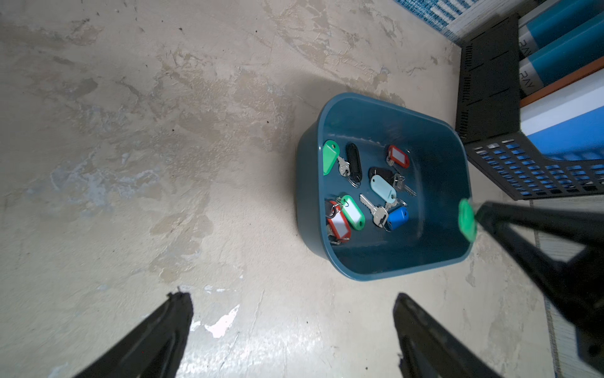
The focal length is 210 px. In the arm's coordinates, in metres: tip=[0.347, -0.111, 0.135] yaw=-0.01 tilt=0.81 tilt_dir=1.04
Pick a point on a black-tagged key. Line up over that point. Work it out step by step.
Black-tagged key: pixel (355, 177)
Where the gripper would land: (234, 265)
Error right in the image ≈ 0.145 m
Error up in the image ≈ 0.092 m
Image right, in the arm's axes = (cos(yaw), sin(yaw)) = (cos(-0.01), sin(-0.01)) = (1.000, -0.010)
Image up, in the arm's axes = (-sin(yaw), cos(yaw)) = (0.010, 1.000)
Move = error right * image right + error up * image up = 0.145 * (1.000, -0.010) + 0.092 * (0.010, 1.000) = (0.146, 0.091) m
New position = tip + move = (0.347, -0.111) + (0.146, 0.091) = (0.493, -0.020) m
Distance to move = sqrt(0.146^2 + 0.091^2) = 0.172 m
Lined up already (within 0.02 m)? 0.172 >= 0.02, so no
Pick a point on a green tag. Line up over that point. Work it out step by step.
Green tag: pixel (330, 147)
Where the gripper would land: (234, 265)
Error right in the image ≈ 0.107 m
Error up in the image ≈ 0.124 m
Image right, in the arm's axes = (cos(yaw), sin(yaw)) = (cos(-0.01), sin(-0.01)) = (1.000, -0.010)
Image up, in the arm's axes = (-sin(yaw), cos(yaw)) = (0.010, 1.000)
Move = error right * image right + error up * image up = 0.107 * (1.000, -0.010) + 0.124 * (0.010, 1.000) = (0.108, 0.123) m
New position = tip + move = (0.347, -0.111) + (0.108, 0.123) = (0.455, 0.012) m
Distance to move = sqrt(0.108^2 + 0.123^2) = 0.164 m
Lined up already (within 0.02 m)? 0.164 >= 0.02, so no
